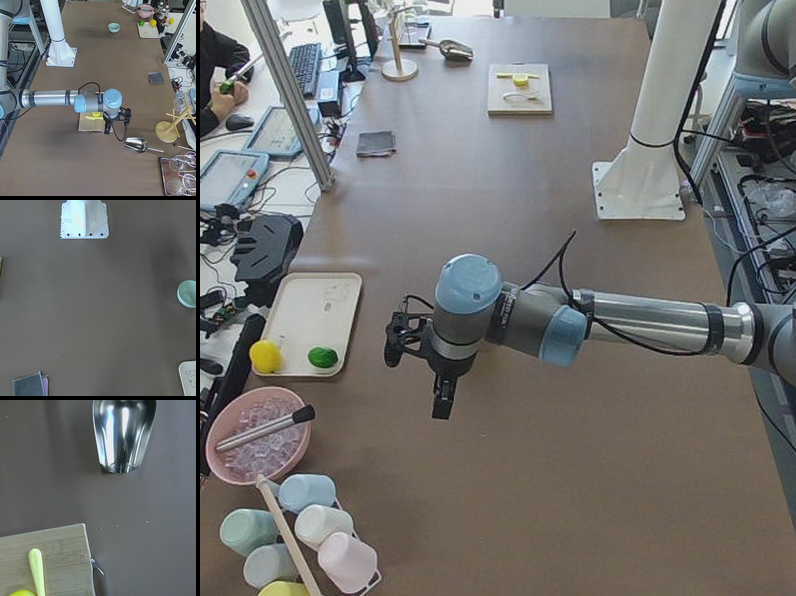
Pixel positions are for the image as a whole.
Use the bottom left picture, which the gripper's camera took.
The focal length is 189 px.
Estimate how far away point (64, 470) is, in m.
0.338
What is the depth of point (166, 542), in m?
0.323
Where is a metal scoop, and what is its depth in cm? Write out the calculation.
Location: (123, 433)
Opposite edges: (95, 436), (149, 436)
Apparent size = 149 - 95 = 54 px
Real size: about 8.8 cm
Depth = focal length * real size / apparent size = 189 * 8.8 / 54 = 30.8 cm
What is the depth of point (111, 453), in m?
0.315
